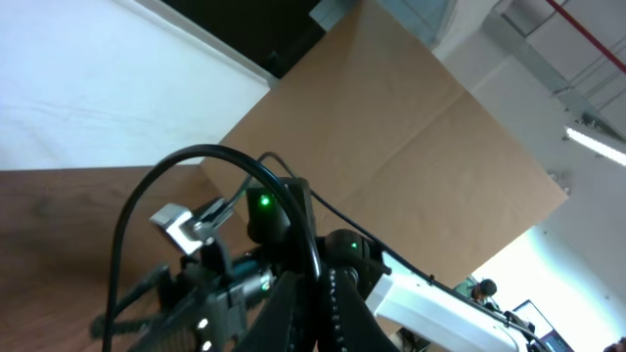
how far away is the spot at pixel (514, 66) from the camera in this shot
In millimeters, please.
3123 mm.

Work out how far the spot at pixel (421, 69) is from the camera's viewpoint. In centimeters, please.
89.7 cm.

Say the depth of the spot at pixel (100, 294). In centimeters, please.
51.4 cm.

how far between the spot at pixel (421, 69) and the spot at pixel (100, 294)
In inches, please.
35.6 in.

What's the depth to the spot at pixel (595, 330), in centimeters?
313.4 cm.

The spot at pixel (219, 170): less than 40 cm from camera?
No.

